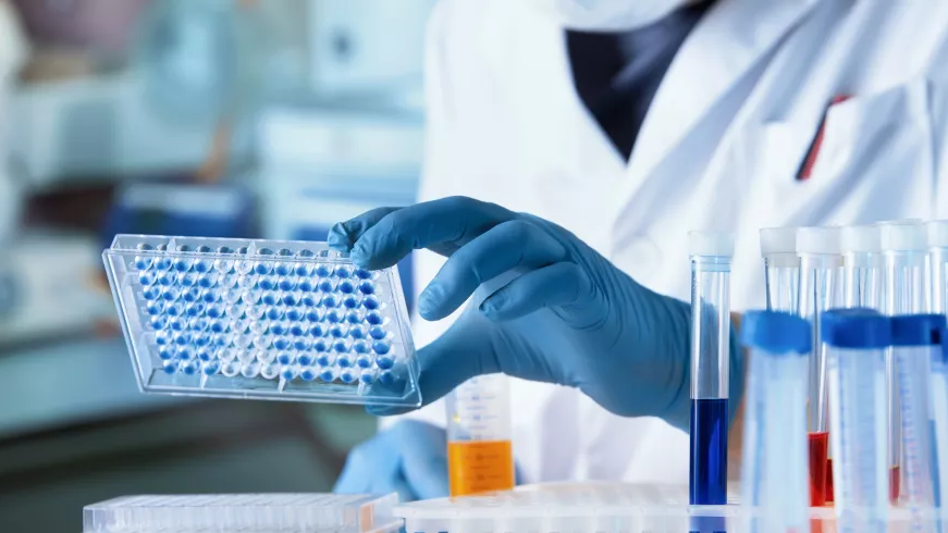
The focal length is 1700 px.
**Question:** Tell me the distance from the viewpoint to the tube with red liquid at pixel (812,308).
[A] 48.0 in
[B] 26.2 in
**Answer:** [B]

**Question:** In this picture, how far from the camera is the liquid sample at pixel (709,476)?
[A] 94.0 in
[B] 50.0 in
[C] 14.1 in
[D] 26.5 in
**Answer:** [D]

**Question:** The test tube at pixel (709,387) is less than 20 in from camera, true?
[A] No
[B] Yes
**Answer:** [A]

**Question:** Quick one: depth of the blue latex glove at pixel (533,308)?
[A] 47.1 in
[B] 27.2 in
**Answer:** [B]

